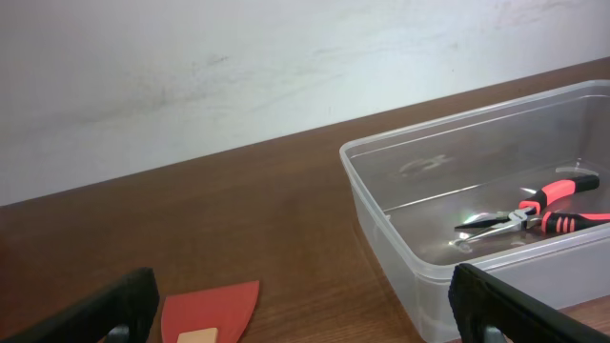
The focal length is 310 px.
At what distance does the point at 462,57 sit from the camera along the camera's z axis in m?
0.622

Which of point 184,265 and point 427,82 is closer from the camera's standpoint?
point 184,265

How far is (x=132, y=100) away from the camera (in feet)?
1.791

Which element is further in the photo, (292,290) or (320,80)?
(320,80)

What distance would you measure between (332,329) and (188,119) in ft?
1.518

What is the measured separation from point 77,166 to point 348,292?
1.859 feet

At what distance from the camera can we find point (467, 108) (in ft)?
1.916

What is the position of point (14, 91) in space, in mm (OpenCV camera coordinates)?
(-483, -133, 508)

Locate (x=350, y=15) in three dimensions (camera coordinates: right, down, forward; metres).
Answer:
(0.079, -0.280, 0.551)

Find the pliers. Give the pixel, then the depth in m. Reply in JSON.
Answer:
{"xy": [559, 223], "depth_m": 0.287}

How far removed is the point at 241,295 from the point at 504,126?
336 millimetres

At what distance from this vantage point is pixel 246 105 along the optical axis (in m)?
0.587

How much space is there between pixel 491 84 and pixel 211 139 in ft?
1.965

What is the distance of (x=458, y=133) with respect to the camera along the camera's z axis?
0.338 meters

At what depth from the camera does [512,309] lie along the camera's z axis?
2.68 inches

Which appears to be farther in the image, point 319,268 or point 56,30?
point 56,30

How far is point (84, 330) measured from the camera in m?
0.065

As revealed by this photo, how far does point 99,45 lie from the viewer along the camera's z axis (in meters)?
0.500
